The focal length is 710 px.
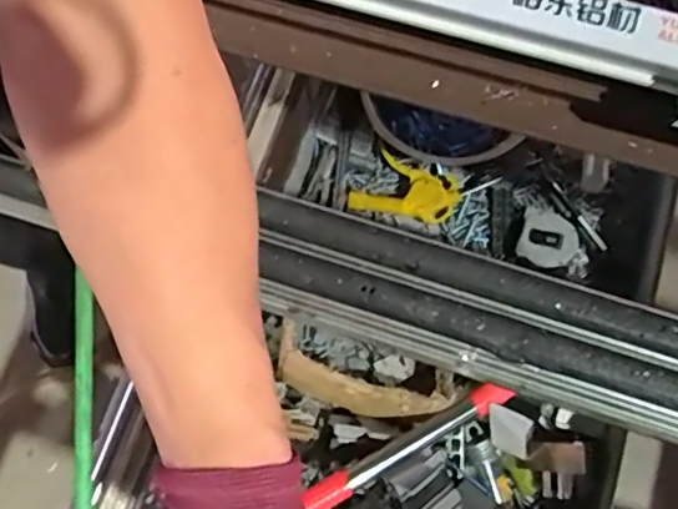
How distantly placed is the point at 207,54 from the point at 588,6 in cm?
18.5

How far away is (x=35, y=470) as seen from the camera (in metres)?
1.23

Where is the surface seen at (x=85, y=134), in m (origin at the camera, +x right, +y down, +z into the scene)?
(-0.108, -0.051, 0.301)

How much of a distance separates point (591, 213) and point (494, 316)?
0.45 meters

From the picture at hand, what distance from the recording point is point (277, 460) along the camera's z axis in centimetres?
31.1

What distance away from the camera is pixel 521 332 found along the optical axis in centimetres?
43.3

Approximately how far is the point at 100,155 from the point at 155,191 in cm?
2.8

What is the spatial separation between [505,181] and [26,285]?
0.87 metres

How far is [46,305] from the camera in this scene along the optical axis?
1.23m

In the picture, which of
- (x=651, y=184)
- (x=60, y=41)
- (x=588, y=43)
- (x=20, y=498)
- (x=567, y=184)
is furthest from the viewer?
(x=20, y=498)

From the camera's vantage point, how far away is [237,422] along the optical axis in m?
0.31

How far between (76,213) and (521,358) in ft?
0.89

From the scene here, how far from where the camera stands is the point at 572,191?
2.757 feet

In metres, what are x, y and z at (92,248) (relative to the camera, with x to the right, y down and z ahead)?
(-0.108, -0.002, 0.309)

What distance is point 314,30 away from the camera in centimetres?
40.3

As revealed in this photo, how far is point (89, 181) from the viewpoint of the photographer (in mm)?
302

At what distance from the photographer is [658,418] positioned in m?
0.45

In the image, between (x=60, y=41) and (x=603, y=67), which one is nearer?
(x=60, y=41)

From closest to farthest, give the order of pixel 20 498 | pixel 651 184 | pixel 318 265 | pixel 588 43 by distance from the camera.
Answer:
1. pixel 588 43
2. pixel 318 265
3. pixel 651 184
4. pixel 20 498

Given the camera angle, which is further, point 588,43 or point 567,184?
point 567,184

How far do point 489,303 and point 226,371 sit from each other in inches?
7.85

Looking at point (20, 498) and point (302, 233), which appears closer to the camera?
point (302, 233)

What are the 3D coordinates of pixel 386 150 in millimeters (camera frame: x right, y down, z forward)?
(55, -120, 816)
